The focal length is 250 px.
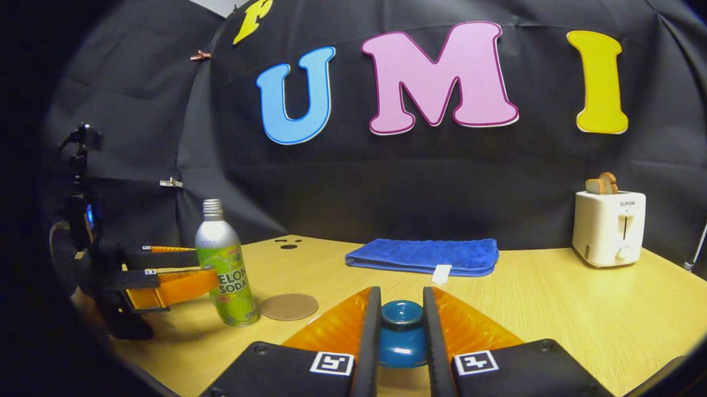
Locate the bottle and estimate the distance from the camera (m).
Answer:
[226, 274], 0.264 m

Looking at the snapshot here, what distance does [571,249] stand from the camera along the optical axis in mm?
410

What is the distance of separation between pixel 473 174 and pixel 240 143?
84.0cm

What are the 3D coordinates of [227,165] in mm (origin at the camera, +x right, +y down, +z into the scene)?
(-563, -152, 969)

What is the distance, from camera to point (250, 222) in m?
0.944

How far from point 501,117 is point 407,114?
8.81 inches

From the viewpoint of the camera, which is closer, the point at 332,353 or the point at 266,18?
the point at 332,353

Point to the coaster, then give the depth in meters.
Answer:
(289,306), 0.351 meters

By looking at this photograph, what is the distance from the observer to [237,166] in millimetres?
932

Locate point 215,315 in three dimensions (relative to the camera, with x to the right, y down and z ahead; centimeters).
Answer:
(-23.2, 21.1, 30.3)

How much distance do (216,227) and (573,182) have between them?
675 mm

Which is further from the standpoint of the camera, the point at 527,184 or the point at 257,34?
the point at 257,34

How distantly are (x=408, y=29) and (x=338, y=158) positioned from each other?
442mm

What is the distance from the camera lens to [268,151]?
2.658 ft

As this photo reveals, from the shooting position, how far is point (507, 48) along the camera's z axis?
1.180 ft

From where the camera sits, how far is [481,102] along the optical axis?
439mm

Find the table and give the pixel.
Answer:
(598, 316)

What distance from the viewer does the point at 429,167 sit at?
0.558 meters

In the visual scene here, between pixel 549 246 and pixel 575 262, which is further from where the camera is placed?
pixel 549 246

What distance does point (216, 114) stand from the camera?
0.938m
